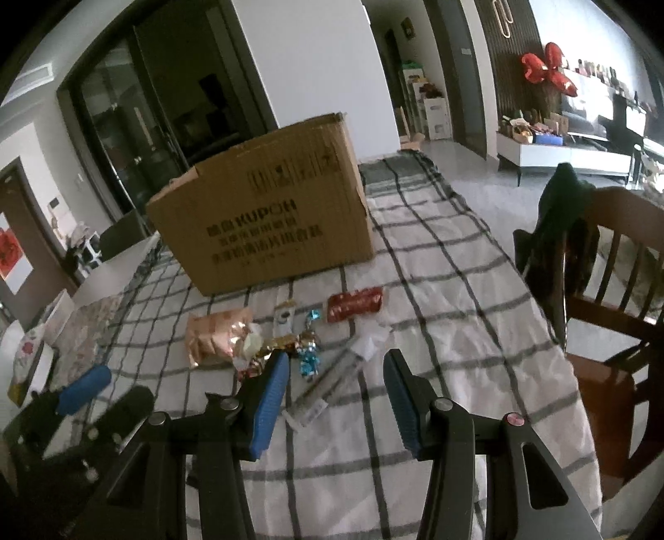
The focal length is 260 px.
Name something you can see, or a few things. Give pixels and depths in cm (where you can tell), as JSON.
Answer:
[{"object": "long clear packet", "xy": [332, 382]}, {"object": "red pack", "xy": [355, 305], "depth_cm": 22.4}, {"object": "small white sachet", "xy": [284, 318], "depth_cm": 24.1}, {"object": "rose-gold bag", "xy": [218, 337], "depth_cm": 22.1}, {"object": "tall cardboard box", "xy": [266, 224], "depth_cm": 24.2}, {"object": "wooden chair", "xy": [603, 313]}]

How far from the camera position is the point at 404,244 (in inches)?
11.30

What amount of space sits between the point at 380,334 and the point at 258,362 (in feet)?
0.337

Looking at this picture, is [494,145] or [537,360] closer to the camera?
[537,360]

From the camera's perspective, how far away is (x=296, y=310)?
258mm

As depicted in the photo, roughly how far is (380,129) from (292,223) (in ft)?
3.936

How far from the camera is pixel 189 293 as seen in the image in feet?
1.134

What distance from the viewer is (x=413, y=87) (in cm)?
261.3

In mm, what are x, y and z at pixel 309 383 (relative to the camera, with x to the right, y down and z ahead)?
(-22, 78, 195)

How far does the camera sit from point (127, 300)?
1.341 feet

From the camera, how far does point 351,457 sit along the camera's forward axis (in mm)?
145

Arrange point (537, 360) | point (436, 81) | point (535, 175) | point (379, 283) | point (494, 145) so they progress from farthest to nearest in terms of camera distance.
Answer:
point (436, 81) → point (494, 145) → point (535, 175) → point (379, 283) → point (537, 360)

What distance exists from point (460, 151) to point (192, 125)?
3417 mm

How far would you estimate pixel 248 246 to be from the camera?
0.260 meters

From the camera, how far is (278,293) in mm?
287

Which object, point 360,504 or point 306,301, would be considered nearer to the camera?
point 360,504

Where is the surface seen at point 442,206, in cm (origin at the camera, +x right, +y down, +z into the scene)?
(14.8, -11.1, 32.3)

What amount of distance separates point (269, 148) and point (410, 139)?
68.82 inches
